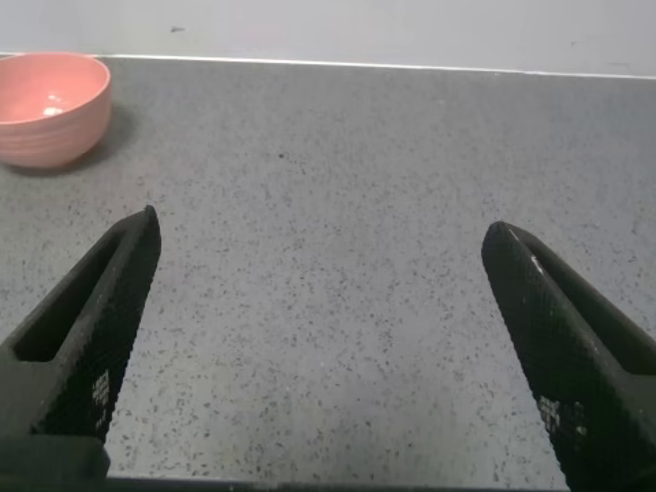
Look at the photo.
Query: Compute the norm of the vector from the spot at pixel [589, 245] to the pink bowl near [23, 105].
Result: 55.7 cm.
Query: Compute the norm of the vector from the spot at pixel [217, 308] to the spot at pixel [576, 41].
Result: 60.0 cm.
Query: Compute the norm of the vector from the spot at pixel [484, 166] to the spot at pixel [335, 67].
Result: 26.9 cm.
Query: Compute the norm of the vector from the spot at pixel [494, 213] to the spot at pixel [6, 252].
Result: 41.9 cm.
